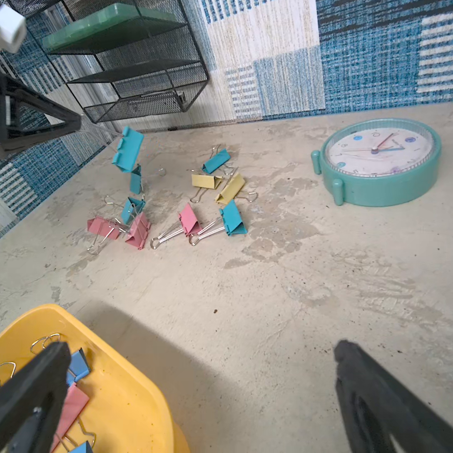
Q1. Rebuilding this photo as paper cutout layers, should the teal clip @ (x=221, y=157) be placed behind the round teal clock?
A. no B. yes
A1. B

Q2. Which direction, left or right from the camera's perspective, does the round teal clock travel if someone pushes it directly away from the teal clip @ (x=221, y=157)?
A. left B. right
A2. B

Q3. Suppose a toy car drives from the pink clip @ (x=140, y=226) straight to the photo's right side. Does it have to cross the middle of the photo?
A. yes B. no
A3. A

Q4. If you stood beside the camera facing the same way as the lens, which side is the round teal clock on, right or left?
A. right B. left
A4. A

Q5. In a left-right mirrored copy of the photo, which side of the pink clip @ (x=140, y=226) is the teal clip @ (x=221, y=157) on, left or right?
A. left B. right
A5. A

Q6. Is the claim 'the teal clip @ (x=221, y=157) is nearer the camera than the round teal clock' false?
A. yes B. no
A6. A

